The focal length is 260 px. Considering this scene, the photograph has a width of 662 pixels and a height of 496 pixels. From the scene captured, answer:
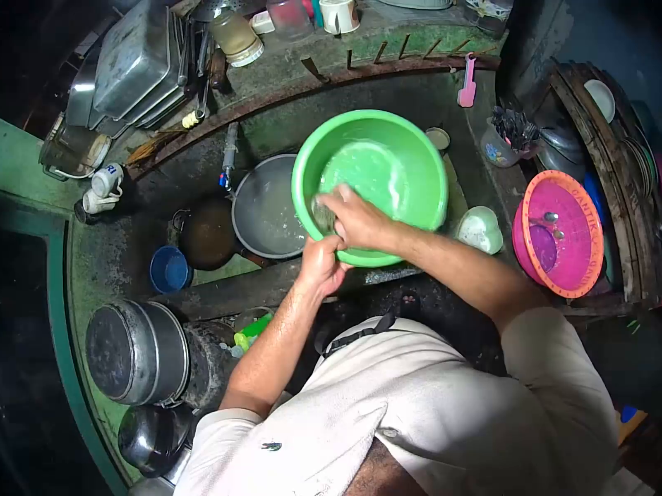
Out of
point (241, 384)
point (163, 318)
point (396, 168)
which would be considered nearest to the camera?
point (241, 384)

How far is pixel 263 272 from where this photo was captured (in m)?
0.821

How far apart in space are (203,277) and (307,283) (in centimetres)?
87.7

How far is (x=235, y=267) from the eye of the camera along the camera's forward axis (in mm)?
1073

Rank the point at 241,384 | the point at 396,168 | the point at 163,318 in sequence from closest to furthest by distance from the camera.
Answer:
the point at 241,384 → the point at 396,168 → the point at 163,318

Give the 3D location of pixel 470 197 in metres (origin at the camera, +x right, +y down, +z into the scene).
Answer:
(0.531, -0.200, 0.859)

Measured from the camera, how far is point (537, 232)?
583mm

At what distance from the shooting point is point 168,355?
1.958 feet

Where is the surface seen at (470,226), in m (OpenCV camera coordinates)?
(0.416, -0.069, 0.676)

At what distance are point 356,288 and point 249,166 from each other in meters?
0.912

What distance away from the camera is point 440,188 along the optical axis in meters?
0.440

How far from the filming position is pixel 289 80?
555 mm

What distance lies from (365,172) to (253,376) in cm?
43.1

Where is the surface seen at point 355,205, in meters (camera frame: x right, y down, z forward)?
(0.041, -0.071, 0.414)

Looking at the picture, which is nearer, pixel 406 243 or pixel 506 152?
pixel 406 243

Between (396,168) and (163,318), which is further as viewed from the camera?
(163,318)

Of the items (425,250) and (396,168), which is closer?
(425,250)

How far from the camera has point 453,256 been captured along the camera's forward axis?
33.4 cm

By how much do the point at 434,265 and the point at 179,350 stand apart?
725mm

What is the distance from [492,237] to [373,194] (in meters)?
0.412

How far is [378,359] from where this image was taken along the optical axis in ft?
1.033

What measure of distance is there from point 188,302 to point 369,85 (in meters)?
0.964

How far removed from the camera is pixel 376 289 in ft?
4.843
